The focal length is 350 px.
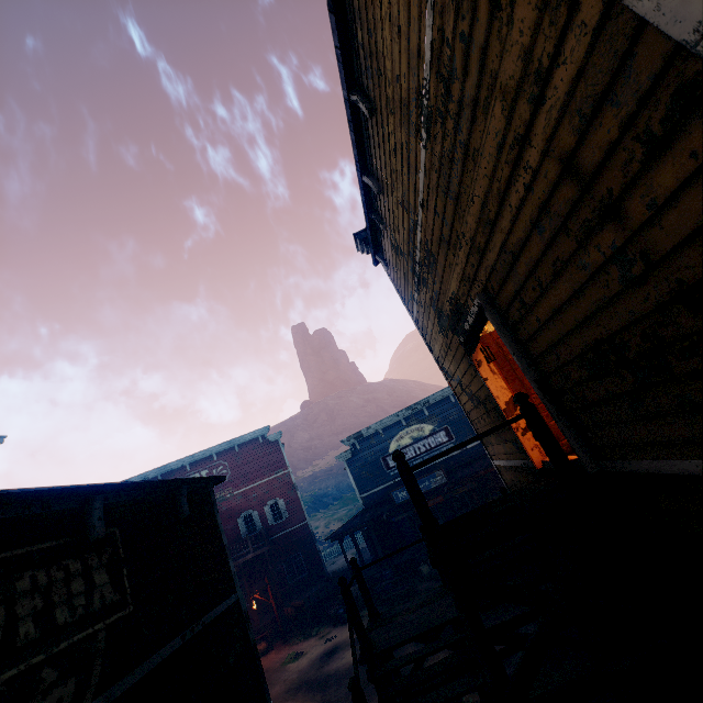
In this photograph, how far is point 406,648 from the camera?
12852 mm

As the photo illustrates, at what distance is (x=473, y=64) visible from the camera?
2.75 metres

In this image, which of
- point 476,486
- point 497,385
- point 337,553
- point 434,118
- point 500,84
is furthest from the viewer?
point 337,553

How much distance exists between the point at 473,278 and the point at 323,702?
15051 millimetres

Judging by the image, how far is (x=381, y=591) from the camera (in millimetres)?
19047

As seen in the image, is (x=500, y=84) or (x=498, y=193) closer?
(x=500, y=84)

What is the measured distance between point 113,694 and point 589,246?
615cm

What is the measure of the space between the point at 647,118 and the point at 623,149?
0.20 metres

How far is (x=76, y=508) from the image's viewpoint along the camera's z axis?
13.9ft

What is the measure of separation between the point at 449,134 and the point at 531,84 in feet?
4.33

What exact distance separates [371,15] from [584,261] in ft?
12.2

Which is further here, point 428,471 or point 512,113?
point 428,471

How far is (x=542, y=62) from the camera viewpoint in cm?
216

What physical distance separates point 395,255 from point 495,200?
4.95m

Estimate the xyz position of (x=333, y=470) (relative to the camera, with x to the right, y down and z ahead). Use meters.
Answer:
(-3.44, 22.63, 66.75)

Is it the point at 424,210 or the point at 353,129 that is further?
the point at 353,129

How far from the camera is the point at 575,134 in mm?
2168

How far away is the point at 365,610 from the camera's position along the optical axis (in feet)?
60.1

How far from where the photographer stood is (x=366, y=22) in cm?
416

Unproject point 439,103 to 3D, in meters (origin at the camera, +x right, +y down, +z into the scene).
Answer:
(0.87, -2.45, 3.47)

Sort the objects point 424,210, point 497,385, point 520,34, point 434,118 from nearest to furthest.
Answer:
point 520,34 < point 434,118 < point 424,210 < point 497,385

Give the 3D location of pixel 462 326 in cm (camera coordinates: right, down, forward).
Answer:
(187, -41, 589)

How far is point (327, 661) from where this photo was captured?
14.8 meters
